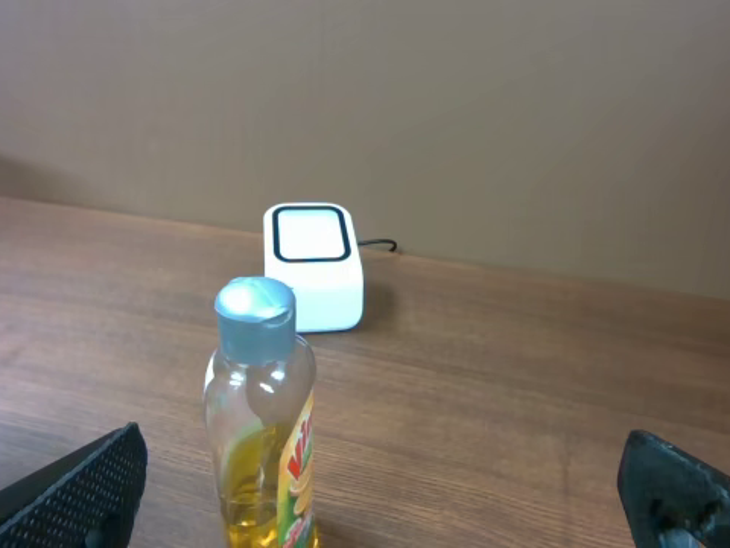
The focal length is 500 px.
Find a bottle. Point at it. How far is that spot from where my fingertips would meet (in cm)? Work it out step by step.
Where the fingertips would meet: at (382, 453), depth: about 9.5 cm
Bottle: at (260, 387), depth: about 19.4 cm
Forward = object depth - fingertip depth = 19.4 - 9.5 = 9.9 cm
Right of the fingertips: about -4.8 cm
Down from the fingertips: about 1.0 cm
Distance = sqrt(forward^2 + right^2 + down^2) = sqrt(9.9^2 + (-4.8)^2 + 1.0^2) = 11.0 cm
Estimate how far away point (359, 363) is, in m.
0.426
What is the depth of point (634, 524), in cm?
9.0
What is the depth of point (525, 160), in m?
0.566
